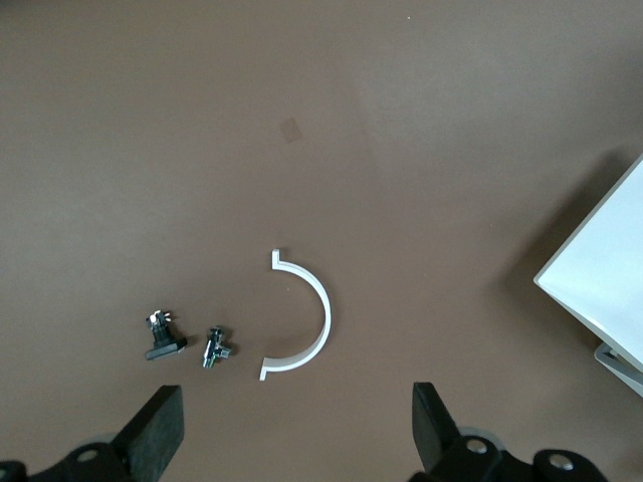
measured depth of the spot at pixel (251, 51) (cm): 52
distance from the spot at pixel (425, 184) to the spot at pixel (168, 145) (cm): 36
the spot at pixel (251, 51) ↔ the spot at pixel (602, 114) distance (cm): 49
depth at the spot at pixel (317, 314) (cm): 58
sensor-to-spot at pixel (602, 114) distance (cm): 54
measured depth of the spot at pixel (425, 184) (cm): 55
the spot at pixel (121, 247) camera distance (cm): 56
